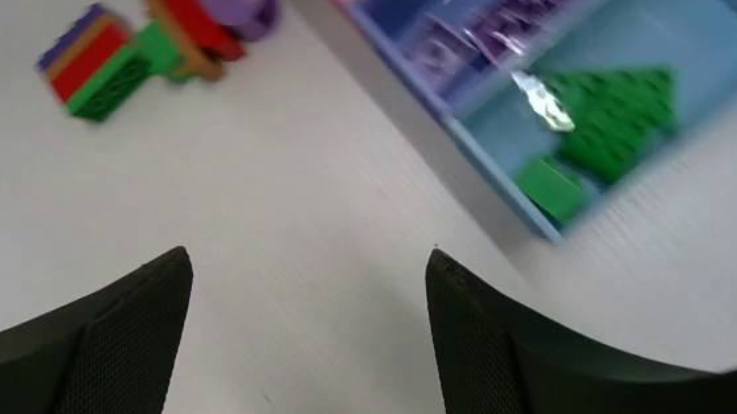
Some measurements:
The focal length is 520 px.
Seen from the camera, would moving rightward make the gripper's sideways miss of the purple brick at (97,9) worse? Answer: Yes
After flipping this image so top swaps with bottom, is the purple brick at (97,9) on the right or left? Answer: Left
